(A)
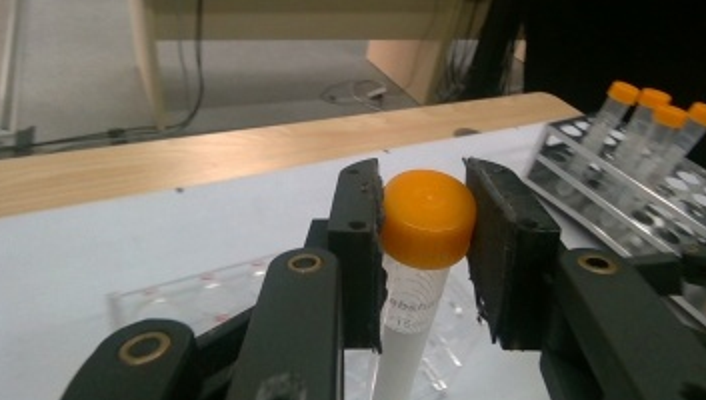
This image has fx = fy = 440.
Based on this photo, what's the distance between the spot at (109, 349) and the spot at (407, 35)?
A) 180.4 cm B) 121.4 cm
A) 180.4 cm
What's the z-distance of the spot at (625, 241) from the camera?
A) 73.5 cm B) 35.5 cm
B) 35.5 cm
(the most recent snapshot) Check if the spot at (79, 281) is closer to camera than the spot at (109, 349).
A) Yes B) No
B) No
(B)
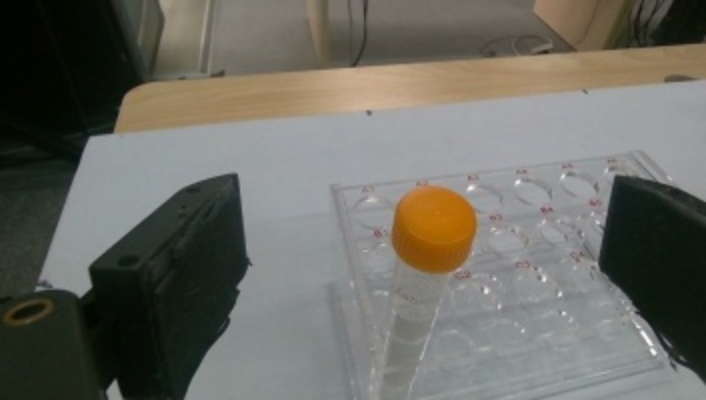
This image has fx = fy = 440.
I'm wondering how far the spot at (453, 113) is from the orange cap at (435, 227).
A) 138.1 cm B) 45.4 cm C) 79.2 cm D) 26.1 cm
D) 26.1 cm
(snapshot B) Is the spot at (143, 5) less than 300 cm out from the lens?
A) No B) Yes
B) Yes
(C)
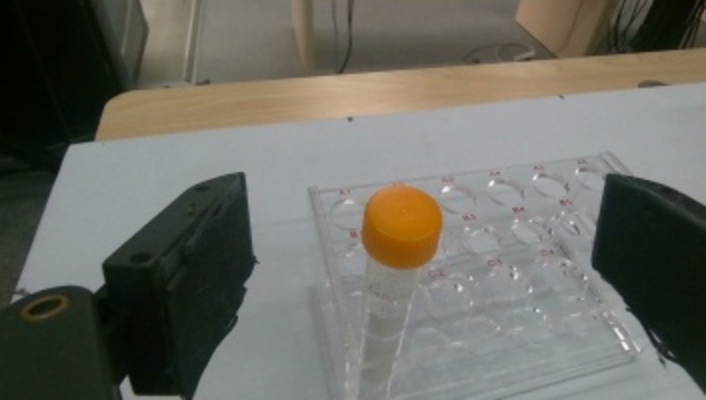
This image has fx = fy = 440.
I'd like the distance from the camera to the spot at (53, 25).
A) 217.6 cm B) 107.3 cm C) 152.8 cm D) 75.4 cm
B) 107.3 cm
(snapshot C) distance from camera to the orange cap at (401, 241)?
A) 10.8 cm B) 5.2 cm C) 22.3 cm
A) 10.8 cm
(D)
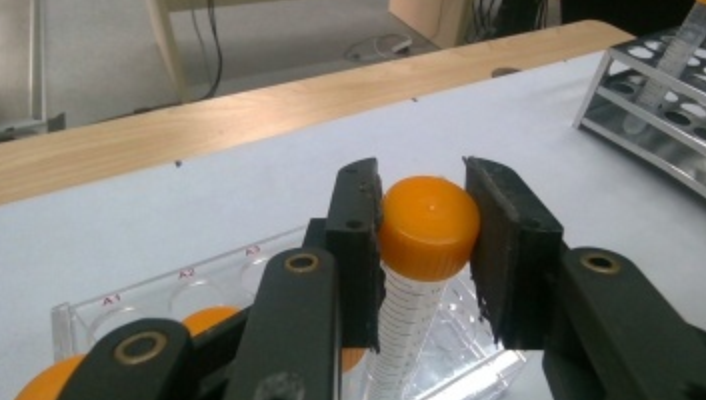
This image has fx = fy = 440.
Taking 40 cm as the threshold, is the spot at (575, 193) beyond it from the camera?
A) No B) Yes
A) No
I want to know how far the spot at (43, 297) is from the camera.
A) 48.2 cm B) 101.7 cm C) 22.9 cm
C) 22.9 cm
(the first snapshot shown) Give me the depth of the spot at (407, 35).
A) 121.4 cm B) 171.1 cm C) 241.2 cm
B) 171.1 cm
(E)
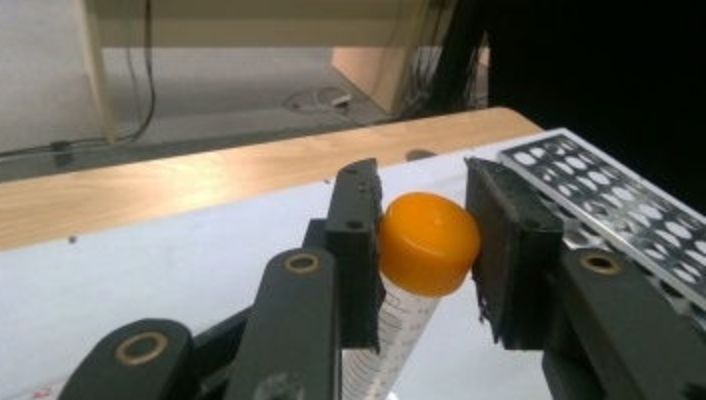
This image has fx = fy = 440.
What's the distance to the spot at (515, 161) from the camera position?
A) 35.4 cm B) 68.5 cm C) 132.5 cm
A) 35.4 cm
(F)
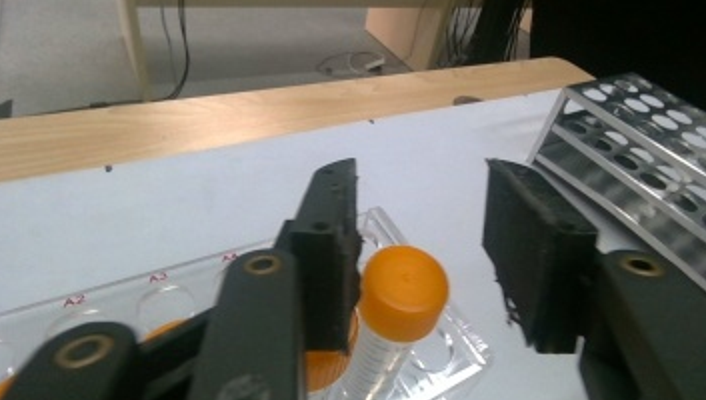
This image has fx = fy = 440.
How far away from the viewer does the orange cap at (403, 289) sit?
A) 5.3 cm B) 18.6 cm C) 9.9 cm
C) 9.9 cm
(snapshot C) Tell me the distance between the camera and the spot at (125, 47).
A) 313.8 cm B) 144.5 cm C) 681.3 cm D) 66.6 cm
B) 144.5 cm
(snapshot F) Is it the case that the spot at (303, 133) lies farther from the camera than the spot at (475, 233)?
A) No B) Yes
B) Yes
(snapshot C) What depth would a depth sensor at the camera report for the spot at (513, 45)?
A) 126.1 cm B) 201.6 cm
B) 201.6 cm
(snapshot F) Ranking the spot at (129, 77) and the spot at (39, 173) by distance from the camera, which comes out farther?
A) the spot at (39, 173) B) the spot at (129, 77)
B) the spot at (129, 77)
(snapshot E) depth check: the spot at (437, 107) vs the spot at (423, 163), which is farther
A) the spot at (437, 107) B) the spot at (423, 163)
A) the spot at (437, 107)
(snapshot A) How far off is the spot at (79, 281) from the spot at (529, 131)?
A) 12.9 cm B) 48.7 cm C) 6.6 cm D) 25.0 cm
B) 48.7 cm
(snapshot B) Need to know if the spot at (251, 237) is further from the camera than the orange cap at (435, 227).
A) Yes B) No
A) Yes
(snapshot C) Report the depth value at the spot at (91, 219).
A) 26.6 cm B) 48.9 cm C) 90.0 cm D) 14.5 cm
A) 26.6 cm
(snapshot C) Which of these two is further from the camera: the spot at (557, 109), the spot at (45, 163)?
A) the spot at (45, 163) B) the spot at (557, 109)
A) the spot at (45, 163)
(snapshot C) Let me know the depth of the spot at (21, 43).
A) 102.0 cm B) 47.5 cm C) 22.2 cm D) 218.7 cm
A) 102.0 cm
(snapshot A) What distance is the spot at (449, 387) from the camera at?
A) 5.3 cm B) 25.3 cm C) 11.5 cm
B) 25.3 cm
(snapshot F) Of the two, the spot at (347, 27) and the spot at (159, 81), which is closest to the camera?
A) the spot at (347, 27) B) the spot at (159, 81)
B) the spot at (159, 81)
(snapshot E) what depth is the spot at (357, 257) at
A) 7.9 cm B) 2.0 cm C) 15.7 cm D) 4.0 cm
A) 7.9 cm
